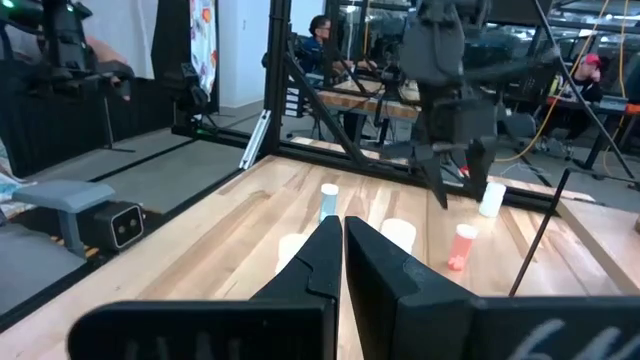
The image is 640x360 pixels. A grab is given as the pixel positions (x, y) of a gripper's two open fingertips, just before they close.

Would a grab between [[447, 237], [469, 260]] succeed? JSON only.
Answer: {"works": true}

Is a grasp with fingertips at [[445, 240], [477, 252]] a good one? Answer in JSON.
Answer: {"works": true}

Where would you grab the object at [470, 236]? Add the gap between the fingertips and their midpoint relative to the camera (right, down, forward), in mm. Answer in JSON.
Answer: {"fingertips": [[440, 249], [480, 245]], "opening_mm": 68, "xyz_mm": [200, 96, 452]}

